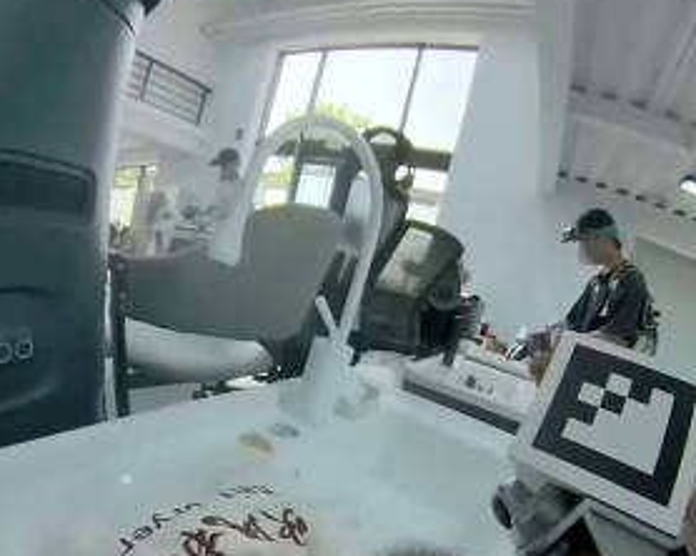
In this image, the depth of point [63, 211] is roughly 0.3 metres.
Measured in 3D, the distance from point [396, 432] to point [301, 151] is 5.9 metres.
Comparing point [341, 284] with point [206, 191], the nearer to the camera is point [341, 284].
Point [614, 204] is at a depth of 4.1 metres.
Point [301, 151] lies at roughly 6.1 metres from the camera.
